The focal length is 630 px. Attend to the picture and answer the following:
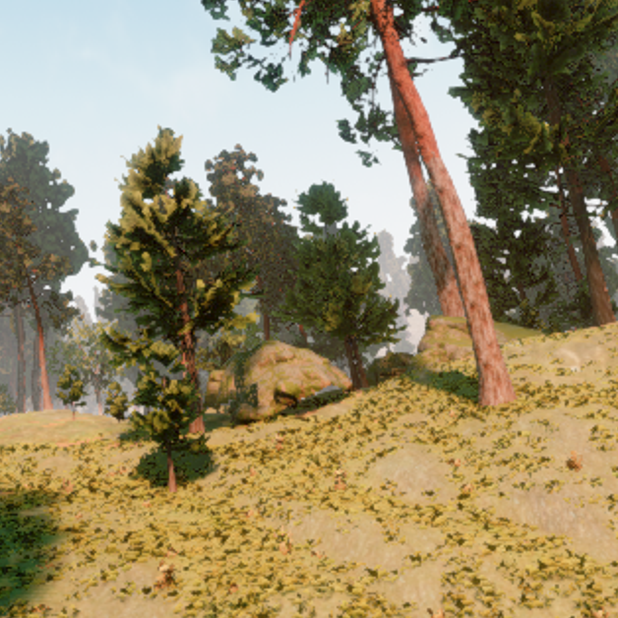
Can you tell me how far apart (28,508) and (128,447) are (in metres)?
7.80

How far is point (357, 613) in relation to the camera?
16.9 metres

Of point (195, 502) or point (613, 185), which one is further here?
point (613, 185)

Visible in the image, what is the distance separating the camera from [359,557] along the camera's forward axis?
63.8ft

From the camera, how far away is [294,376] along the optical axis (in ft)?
113

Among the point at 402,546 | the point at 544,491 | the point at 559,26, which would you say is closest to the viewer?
the point at 402,546

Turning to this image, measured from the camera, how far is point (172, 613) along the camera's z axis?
1814 cm

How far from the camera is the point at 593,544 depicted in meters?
19.6

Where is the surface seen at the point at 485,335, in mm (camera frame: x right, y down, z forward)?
(8233, 1259, 28799)

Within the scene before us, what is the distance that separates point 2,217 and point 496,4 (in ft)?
175

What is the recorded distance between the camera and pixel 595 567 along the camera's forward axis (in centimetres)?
1819

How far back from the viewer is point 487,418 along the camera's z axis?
1075 inches

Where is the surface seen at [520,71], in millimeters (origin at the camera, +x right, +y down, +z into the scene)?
(18095, -20096, 52833)

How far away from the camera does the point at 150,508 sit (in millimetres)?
23780

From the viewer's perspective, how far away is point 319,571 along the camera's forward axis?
18.9 meters

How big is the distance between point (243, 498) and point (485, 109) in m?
39.2

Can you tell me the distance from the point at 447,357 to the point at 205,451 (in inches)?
643

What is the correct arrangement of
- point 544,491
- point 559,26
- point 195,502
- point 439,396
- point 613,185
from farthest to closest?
point 613,185 → point 559,26 → point 439,396 → point 195,502 → point 544,491

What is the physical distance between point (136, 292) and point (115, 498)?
11.5 meters

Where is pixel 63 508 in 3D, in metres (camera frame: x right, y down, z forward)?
(-9.14, 7.54, 24.12)

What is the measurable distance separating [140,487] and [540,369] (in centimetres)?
2090

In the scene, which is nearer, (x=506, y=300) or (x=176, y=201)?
(x=176, y=201)

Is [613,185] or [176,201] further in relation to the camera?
[613,185]
